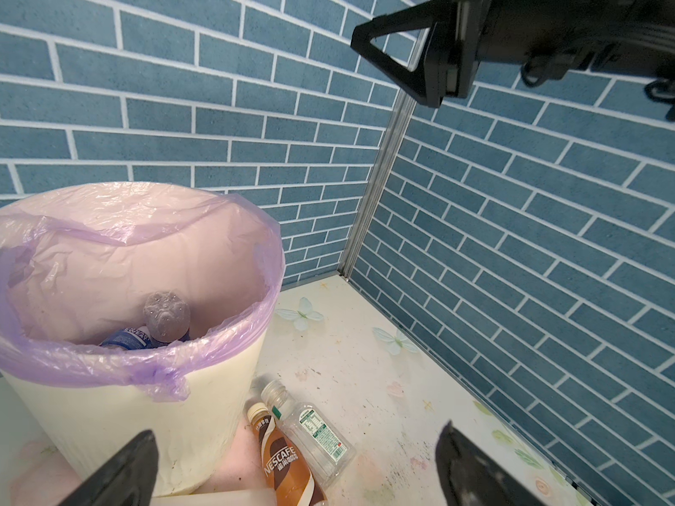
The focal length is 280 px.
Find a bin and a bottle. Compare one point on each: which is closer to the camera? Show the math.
Bin: at (54, 269), depth ≈ 32.0 cm
Bottle: at (287, 473), depth ≈ 36.8 cm
Compare the depths: 32.0 < 36.8
Closer to the camera: bin
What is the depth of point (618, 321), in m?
0.470
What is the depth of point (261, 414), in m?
0.443
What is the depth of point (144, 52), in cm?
35.0
